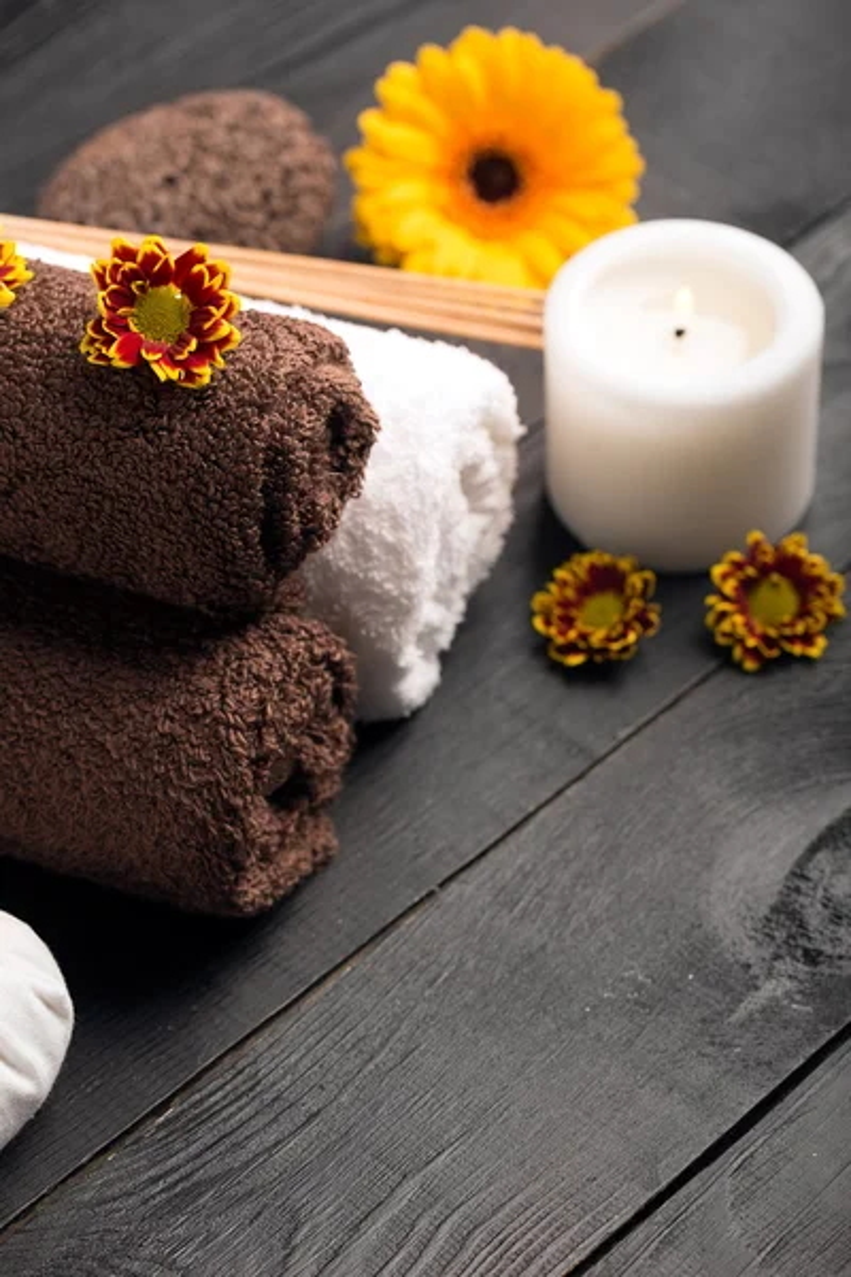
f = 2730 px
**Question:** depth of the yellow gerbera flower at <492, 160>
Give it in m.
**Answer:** 0.873 meters.

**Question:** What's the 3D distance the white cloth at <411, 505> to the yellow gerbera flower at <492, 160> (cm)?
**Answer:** 18.0 centimeters.

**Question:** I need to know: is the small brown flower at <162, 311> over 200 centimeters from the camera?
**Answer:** Nope.

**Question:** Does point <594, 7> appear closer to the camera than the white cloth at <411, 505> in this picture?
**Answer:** Nope.

